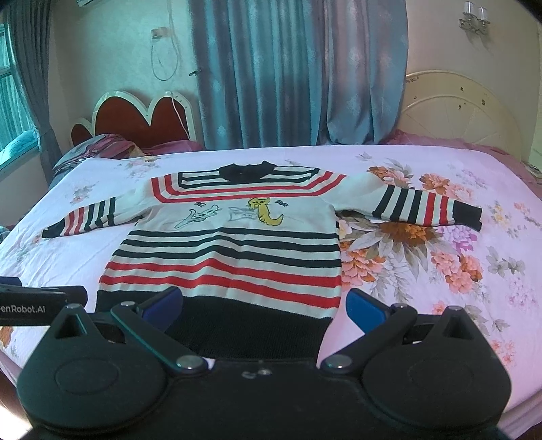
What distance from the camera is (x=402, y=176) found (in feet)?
2.002

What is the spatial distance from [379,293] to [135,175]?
790 mm

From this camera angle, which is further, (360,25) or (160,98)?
(160,98)

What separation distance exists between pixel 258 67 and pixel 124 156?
1169 millimetres

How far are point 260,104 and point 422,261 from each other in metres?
1.618

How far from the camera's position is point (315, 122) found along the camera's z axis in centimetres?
163.6

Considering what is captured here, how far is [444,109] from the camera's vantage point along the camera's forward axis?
56.52 inches

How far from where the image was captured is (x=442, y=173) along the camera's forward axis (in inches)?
23.60

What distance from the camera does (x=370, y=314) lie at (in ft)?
0.332

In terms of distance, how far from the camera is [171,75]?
63.35 inches

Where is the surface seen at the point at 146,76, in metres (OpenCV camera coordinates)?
(-0.966, -1.253, 1.615)

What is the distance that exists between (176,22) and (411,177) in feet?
6.394

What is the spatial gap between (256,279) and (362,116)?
1.600 m

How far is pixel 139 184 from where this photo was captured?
0.717 meters

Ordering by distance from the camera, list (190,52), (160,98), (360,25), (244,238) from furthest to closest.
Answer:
(160,98)
(190,52)
(360,25)
(244,238)

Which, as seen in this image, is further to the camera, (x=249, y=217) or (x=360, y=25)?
(x=360, y=25)

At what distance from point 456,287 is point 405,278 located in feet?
0.315

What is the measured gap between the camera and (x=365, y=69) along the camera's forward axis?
1.359 m

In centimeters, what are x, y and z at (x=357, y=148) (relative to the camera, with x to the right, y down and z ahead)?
(31.0, -27.1, 77.0)

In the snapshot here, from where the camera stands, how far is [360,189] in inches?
21.74

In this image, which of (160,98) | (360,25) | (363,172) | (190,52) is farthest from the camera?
(160,98)

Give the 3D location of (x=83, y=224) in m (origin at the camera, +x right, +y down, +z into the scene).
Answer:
(-0.488, -0.016, 0.553)

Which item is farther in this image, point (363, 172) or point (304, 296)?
point (363, 172)
